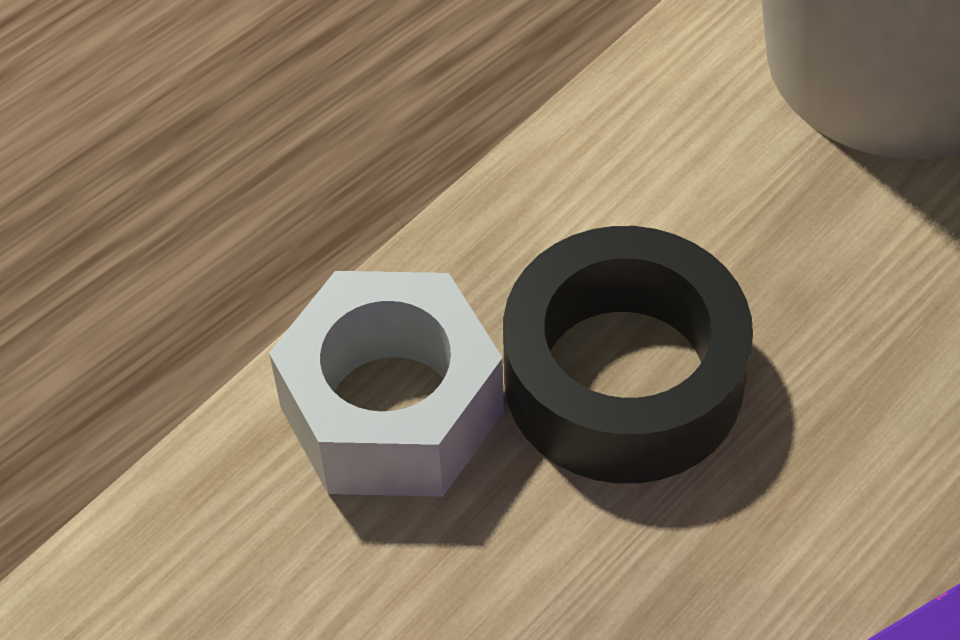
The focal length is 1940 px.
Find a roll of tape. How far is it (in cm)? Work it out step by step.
Position in the image: (638, 286)
Opposite edges: (628, 226), (628, 483)
Apparent size = 483 − 226 = 257 px
Real size ≈ 5.1 cm
Distance from the camera = focal length × real size / apparent size = 1940 × 5.1 / 257 = 38.5 cm
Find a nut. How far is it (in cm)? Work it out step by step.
Position in the image: (372, 332)
Opposite edges: (275, 381), (502, 385)
Apparent size = √((502 − 275)² + (385 − 381)²) = 227 px
Real size ≈ 4.3 cm
Distance from the camera = focal length × real size / apparent size = 1940 × 4.3 / 227 = 36.7 cm
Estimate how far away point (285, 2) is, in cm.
44.6
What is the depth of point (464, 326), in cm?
37.0
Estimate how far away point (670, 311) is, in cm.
39.0
